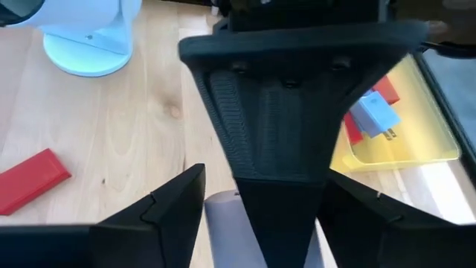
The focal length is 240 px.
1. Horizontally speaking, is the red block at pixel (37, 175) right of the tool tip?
no
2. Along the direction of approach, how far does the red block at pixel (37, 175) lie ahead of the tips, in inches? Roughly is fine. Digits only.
4
